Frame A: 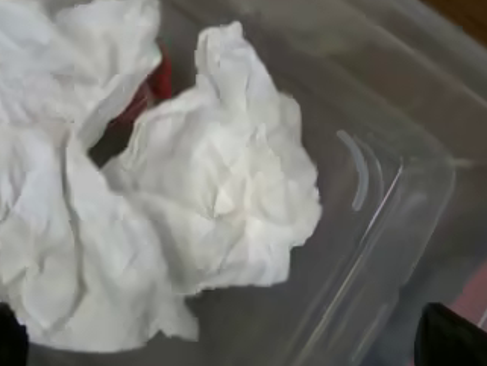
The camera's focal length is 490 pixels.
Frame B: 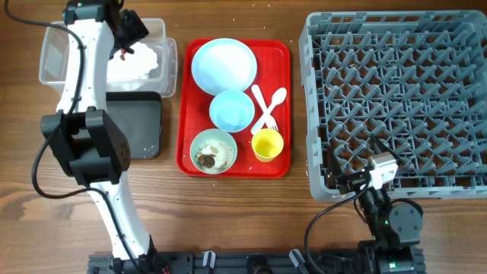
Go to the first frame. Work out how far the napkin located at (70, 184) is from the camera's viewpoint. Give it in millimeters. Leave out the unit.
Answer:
192
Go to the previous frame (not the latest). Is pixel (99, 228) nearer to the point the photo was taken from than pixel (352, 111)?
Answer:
Yes
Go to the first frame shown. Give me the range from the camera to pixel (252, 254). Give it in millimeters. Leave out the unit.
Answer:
219
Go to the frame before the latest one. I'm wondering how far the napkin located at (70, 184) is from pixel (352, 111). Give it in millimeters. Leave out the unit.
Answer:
128
